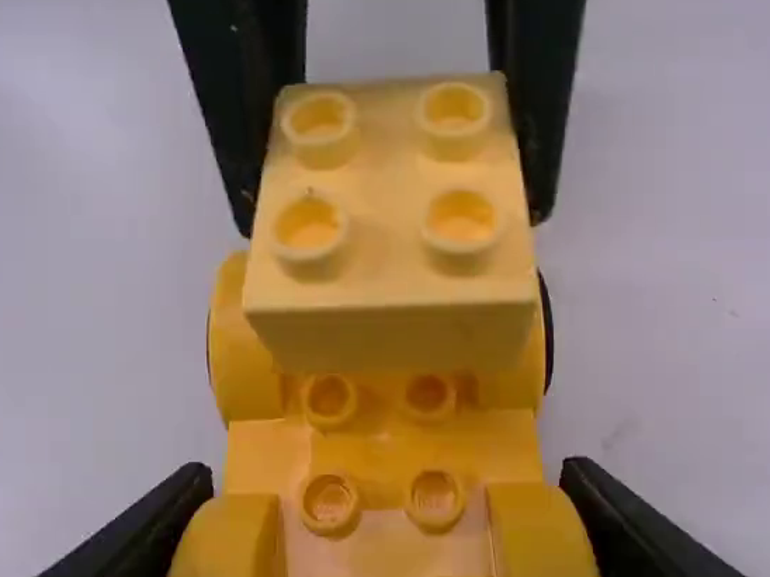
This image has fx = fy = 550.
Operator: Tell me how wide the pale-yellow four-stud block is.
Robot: 3.2 centimetres.
